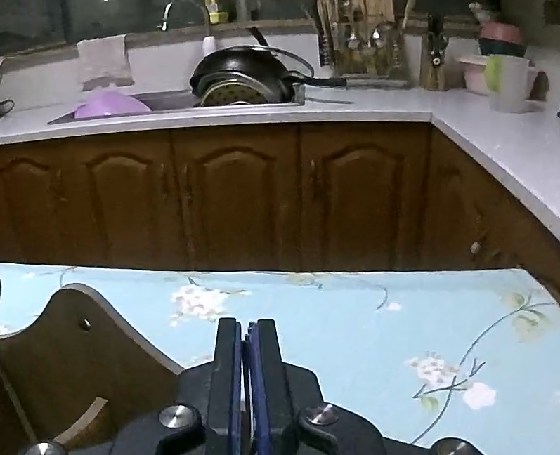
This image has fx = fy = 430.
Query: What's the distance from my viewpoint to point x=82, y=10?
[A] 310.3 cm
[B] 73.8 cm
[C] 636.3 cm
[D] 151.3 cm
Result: [D]
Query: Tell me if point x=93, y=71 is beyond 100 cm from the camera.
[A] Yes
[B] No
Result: [A]
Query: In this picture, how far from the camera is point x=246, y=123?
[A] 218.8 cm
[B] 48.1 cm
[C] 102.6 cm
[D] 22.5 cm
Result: [C]
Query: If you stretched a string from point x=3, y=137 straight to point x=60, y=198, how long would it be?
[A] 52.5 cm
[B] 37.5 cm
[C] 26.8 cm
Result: [C]
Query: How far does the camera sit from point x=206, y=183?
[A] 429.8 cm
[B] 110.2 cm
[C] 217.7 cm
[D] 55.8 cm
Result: [B]
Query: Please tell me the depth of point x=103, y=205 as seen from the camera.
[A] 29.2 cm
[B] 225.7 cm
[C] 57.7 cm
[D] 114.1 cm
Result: [D]
